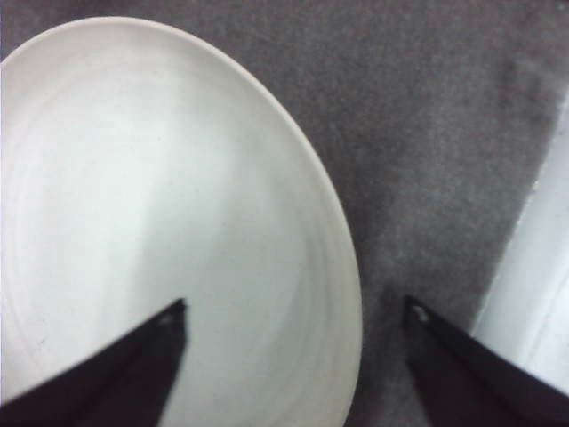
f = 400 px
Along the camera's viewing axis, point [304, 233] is 145 mm out.
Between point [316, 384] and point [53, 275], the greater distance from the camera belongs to point [53, 275].
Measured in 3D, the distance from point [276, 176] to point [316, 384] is 77 mm.
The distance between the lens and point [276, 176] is 146 mm.
